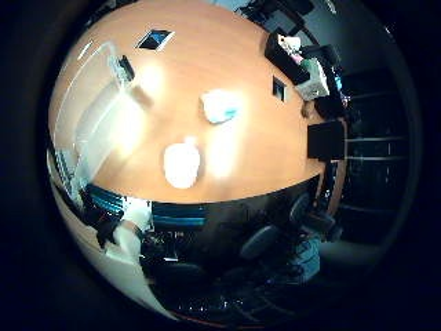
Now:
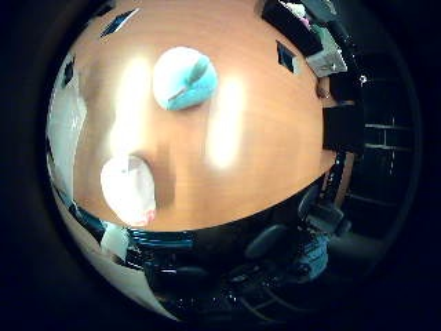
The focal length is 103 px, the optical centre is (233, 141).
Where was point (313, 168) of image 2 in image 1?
[298, 172]
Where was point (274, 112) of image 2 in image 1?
[266, 128]
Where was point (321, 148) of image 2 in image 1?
[306, 157]
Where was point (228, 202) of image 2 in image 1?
[235, 182]
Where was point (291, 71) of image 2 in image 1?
[281, 99]
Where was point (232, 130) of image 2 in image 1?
[240, 137]
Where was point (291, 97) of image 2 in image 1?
[279, 118]
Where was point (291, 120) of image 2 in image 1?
[278, 133]
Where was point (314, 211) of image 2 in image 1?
[306, 220]
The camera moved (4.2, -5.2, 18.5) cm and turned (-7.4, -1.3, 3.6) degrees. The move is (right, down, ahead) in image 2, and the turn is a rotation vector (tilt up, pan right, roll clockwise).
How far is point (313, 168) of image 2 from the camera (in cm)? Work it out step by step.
In image 1: (298, 172)
Lens distortion: too large to triangulate
Depth ≈ 49.3 cm
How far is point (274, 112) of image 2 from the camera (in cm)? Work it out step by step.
In image 1: (266, 128)
Lens distortion: small
Corrected for the turn = (266, 128) rotated by (7.4, 1.3, -3.6) degrees = (268, 112)
Shift in x = 268 − 274 = -6 px, too small to triangulate
Depth ≈ 32.2 cm
